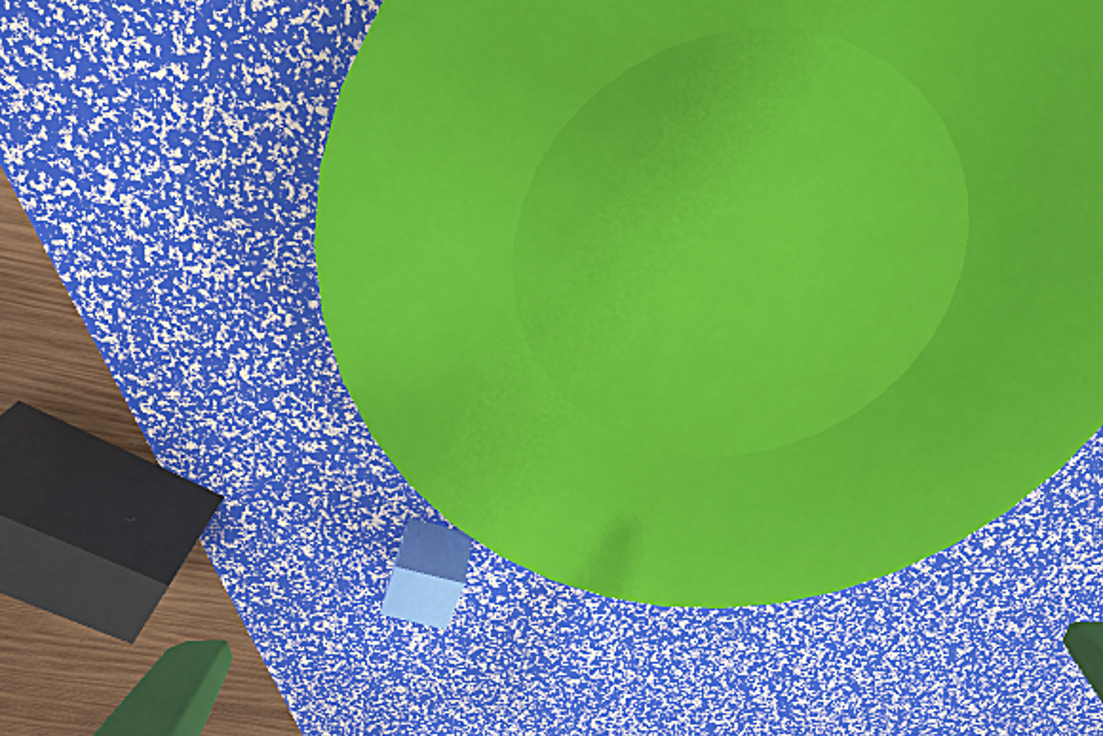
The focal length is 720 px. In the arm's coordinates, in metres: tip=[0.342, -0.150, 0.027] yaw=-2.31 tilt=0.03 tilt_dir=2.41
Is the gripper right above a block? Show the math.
Block: at (77, 522)
Going straight down, the gripper lands at: (603, 277)
Gap right in the image ≈ -0.146 m
Gap up in the image ≈ -0.059 m
Image right, in the arm's axes = (cos(yaw), sin(yaw)) = (cos(-2.31), sin(-2.31)) = (-0.674, -0.739)
Image up, in the arm's axes = (-sin(yaw), cos(yaw)) = (0.739, -0.674)
Move = gap right × image right + gap up × image up = -0.146 × (-0.674, -0.739) + (-0.059) × (0.739, -0.674) = (0.055, 0.148) m
Goal = tip + move = (0.342, -0.150) + (0.055, 0.148) = (0.397, -0.002) m
Distance to move = √(0.055² + 0.148²) = 0.158 m
Lined up (within 0.02 m)? 0.158 ≥ 0.02, so no
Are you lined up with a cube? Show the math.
Cube: at (426, 575)
Going straight down, the gripper lands at: (603, 277)
Gap right in the image ≈ -0.056 m
Gap up in the image ≈ -0.090 m
Image right, in the arm's axes = (cos(yaw), sin(yaw)) = (cos(-2.31), sin(-2.31)) = (-0.674, -0.739)
Image up, in the arm's axes = (-sin(yaw), cos(yaw)) = (0.739, -0.674)
Move = gap right × image right + gap up × image up = -0.056 × (-0.674, -0.739) + (-0.090) × (0.739, -0.674) = (-0.029, 0.102) m
Goal = tip + move = (0.342, -0.150) + (-0.029, 0.102) = (0.313, -0.048) m
Distance to move = √((-0.029)² + 0.102²) = 0.106 m
Lined up (within 0.02 m)? 0.106 ≥ 0.02, so no
